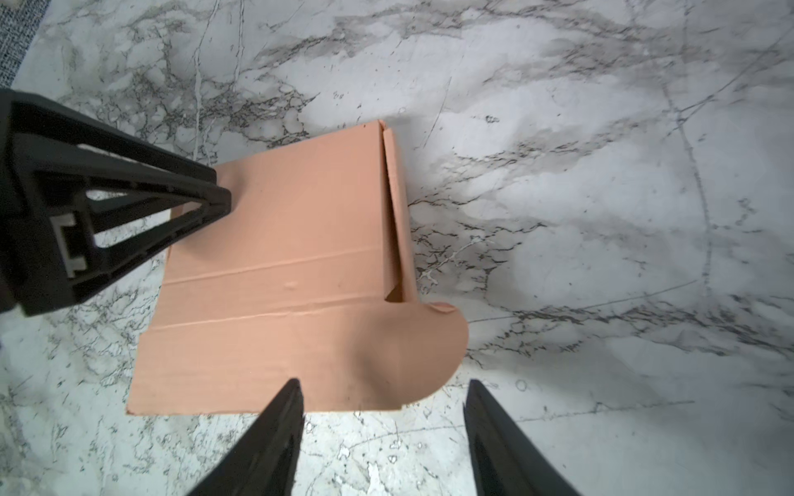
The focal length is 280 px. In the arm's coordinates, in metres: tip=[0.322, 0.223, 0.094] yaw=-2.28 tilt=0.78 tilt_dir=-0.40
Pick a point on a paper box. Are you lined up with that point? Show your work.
Paper box: pixel (288, 293)
Going straight down, the gripper lands at: (393, 386)
Error right in the image ≈ -0.055 m
Error up in the image ≈ 0.035 m
Image right, in the arm's axes = (cos(yaw), sin(yaw)) = (cos(-2.28), sin(-2.28)) = (-0.651, -0.759)
Image up, in the arm's axes = (-sin(yaw), cos(yaw)) = (0.759, -0.651)
Move = error right × image right + error up × image up = -0.055 × (-0.651, -0.759) + 0.035 × (0.759, -0.651) = (0.062, 0.019) m
Goal = tip + move = (0.322, 0.223) + (0.062, 0.019) = (0.384, 0.242) m
Length of the move = √(0.062² + 0.019²) = 0.065 m
Lined up (within 0.02 m)? 0.065 ≥ 0.02, so no
